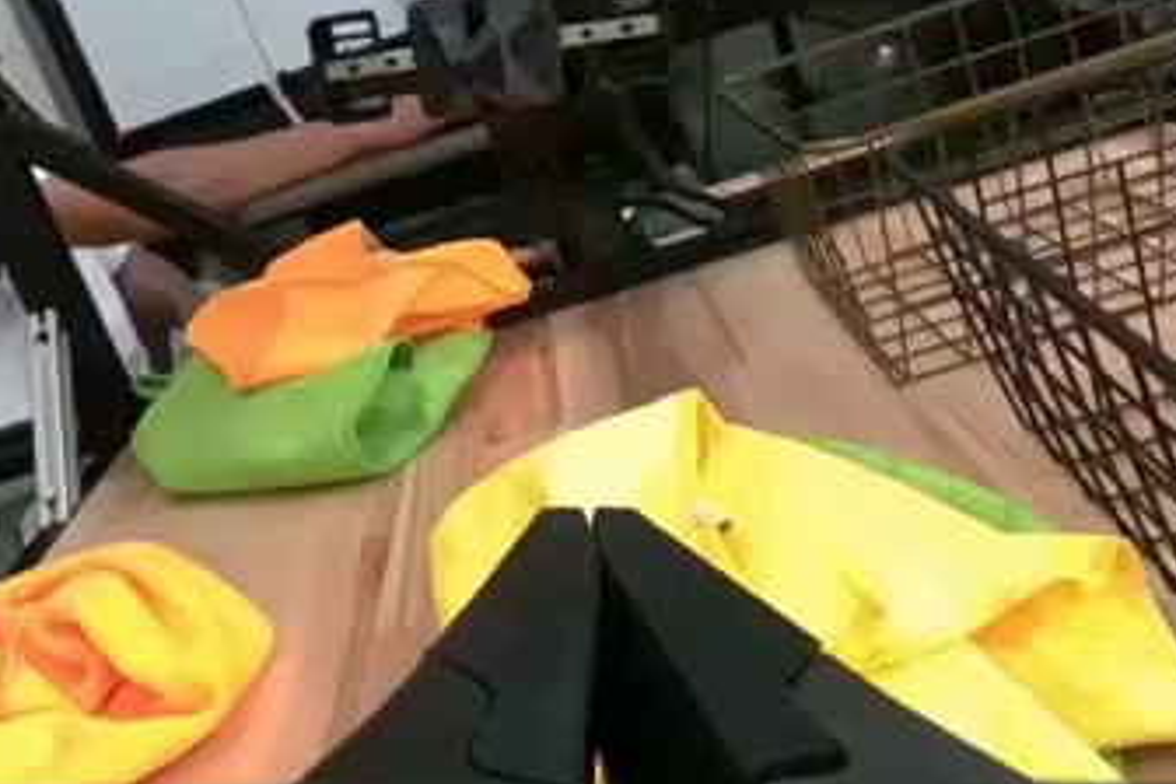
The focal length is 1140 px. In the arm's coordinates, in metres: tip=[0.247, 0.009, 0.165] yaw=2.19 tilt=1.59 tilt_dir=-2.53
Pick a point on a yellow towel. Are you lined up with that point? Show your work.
Yellow towel: at (999, 624)
Spot straight below the gripper: below the image
Error right in the image ≈ 0.088 m
Error up in the image ≈ 0.175 m
Image right, in the arm's axes = (cos(yaw), sin(yaw)) = (cos(2.19), sin(2.19)) = (-0.580, 0.814)
Image up, in the arm's axes = (-sin(yaw), cos(yaw)) = (-0.814, -0.580)
Move = error right · image right + error up · image up = 0.088 · (-0.580, 0.814) + 0.175 · (-0.814, -0.580) = (-0.193, -0.030) m
Target = tip + move = (0.247, 0.009) + (-0.193, -0.030) = (0.054, -0.021) m
Length of the move = √((-0.193)² + (-0.030)²) = 0.195 m
Lined up (within 0.02 m)? 0.195 ≥ 0.02, so no
